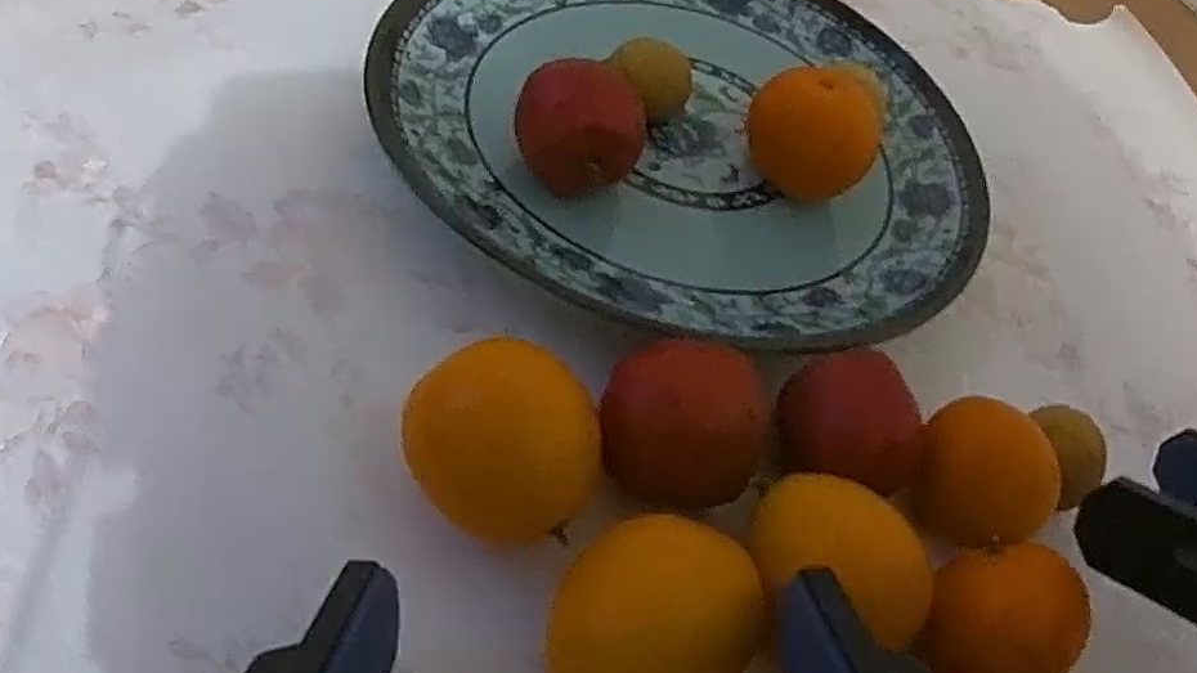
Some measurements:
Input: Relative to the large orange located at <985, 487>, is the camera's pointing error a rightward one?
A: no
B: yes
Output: A
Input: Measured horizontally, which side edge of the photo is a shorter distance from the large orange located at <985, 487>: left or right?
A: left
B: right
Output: B
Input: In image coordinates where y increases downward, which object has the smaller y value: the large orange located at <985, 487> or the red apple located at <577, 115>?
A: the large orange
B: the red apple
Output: B
